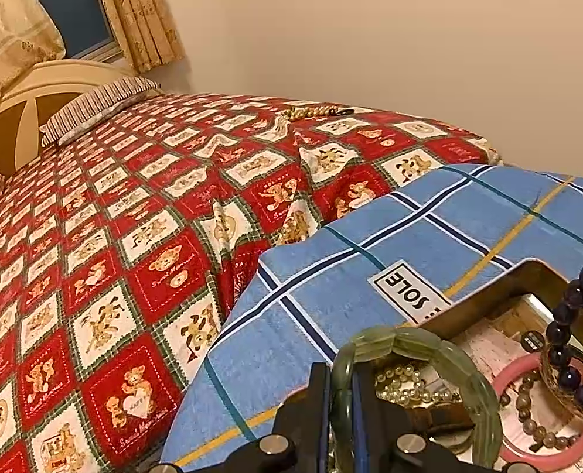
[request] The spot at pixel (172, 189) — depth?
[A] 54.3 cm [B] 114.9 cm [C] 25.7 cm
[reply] [A] 54.3 cm
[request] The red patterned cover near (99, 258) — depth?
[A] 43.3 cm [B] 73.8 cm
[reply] [A] 43.3 cm
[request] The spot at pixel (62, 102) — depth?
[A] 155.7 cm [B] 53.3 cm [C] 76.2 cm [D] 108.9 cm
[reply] [A] 155.7 cm
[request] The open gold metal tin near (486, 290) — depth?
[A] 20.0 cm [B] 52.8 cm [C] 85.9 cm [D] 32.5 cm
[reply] [A] 20.0 cm
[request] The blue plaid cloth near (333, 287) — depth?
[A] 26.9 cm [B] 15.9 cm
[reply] [A] 26.9 cm
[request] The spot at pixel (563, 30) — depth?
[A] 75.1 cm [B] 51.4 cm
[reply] [A] 75.1 cm
